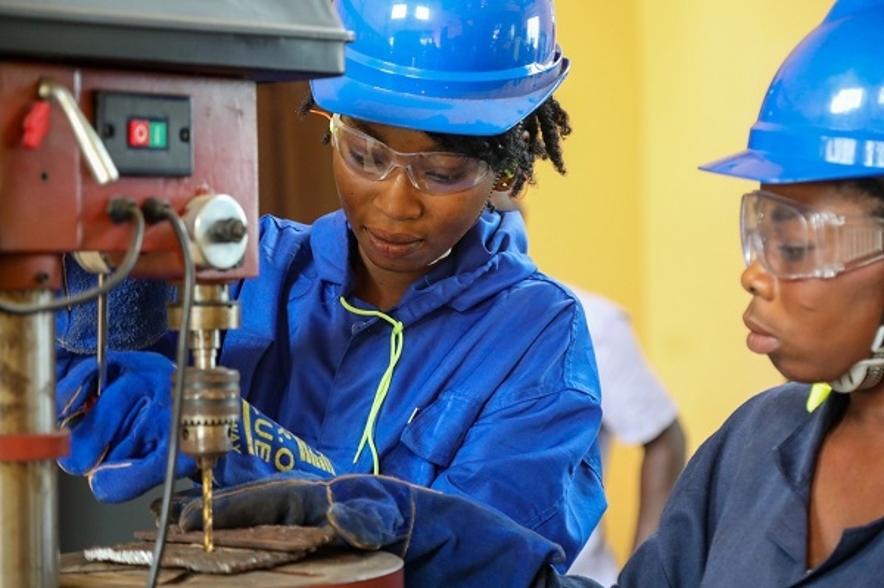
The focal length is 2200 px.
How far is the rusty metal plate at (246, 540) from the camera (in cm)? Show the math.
Opposite edges: (134, 537), (333, 540)
Physical size ~ 12.4 cm
Size in the image = sqrt((333 - 134)**2 + (540 - 537)**2) = 199 px
Distance from the camera = focal length * physical size / size in the image = 2200 * 12.4 / 199 = 137.1 cm
